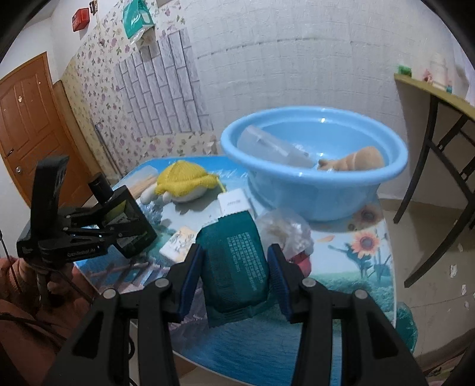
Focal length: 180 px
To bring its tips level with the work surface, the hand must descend 62 mm.
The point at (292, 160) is 87 mm above the work surface.
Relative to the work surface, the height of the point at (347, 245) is 0 mm.
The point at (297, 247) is 33 mm above the work surface.
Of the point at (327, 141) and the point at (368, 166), the point at (368, 166) is higher.
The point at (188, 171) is 56 mm above the work surface.
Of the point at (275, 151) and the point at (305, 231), the point at (305, 231) is lower.
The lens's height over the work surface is 171 mm.
